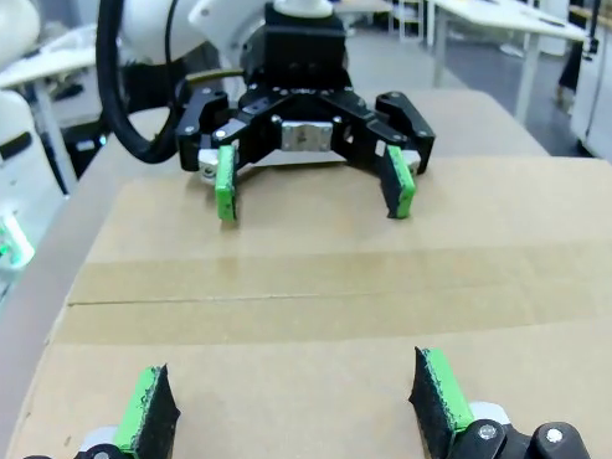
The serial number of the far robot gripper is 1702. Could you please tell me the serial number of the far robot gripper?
It's 1702
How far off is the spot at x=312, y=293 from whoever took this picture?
Relative to the camera, the spot at x=312, y=293 sits at a depth of 7.1 in.
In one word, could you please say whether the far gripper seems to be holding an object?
No
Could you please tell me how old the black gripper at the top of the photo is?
I'm sorry, but the photo doesn't show how old the gripper is.
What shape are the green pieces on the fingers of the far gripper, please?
Roughly rectangular
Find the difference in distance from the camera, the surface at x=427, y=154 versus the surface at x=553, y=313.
From the viewpoint, the surface at x=427, y=154 is farther than the surface at x=553, y=313 by approximately 3.8 in.
